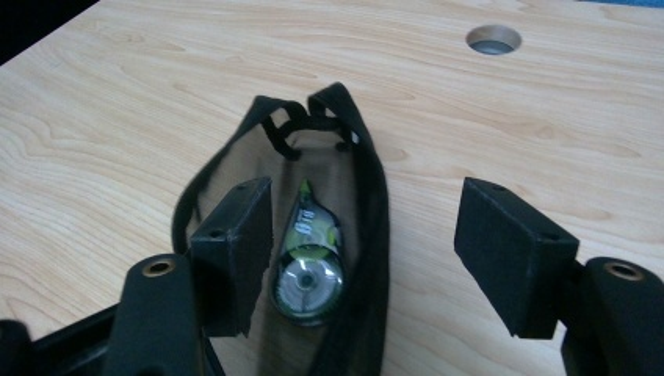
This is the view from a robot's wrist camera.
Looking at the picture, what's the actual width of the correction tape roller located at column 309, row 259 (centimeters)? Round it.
I'd say 4cm.
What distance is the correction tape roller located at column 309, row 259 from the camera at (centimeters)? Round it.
Its depth is about 21cm.
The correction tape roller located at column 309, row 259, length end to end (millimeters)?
It comes to about 75mm.
